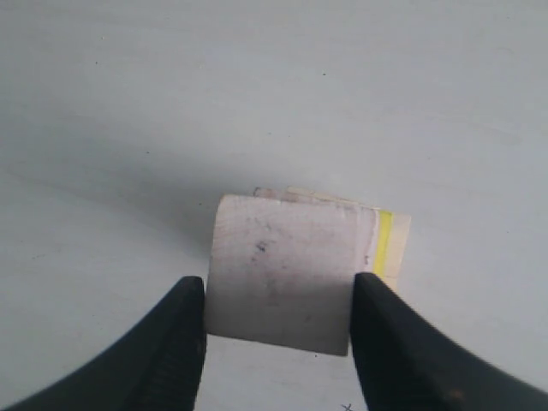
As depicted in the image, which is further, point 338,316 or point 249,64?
point 249,64

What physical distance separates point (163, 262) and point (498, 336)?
0.273 metres

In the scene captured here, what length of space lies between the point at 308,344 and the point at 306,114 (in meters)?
0.279

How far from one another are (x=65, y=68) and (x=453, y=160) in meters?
0.396

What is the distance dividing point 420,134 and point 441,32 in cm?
8.6

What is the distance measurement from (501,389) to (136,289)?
0.361 m

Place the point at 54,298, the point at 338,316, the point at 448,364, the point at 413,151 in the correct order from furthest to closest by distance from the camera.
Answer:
1. the point at 54,298
2. the point at 413,151
3. the point at 338,316
4. the point at 448,364

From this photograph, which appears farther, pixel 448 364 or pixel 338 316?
pixel 338 316

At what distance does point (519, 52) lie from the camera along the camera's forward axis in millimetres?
327

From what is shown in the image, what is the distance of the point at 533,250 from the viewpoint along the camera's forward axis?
0.988 feet

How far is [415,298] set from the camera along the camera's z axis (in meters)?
0.317

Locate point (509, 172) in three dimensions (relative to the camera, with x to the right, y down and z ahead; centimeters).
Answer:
(17.5, -1.2, 31.5)

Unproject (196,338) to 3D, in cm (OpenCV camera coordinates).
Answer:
(-1.9, 3.8, 10.6)

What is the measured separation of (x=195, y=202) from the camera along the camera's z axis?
0.383 metres

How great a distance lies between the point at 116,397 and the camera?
0.210 ft

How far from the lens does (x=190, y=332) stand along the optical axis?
3.97 inches

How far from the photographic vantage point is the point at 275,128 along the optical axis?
0.373 m

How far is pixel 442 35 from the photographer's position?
346mm

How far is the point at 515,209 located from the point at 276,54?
0.233 m

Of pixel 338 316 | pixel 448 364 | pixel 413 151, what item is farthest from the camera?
pixel 413 151

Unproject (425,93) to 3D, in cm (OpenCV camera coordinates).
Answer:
(12.4, -7.6, 34.1)

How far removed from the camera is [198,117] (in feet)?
1.304

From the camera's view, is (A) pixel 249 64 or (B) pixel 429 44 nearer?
(B) pixel 429 44
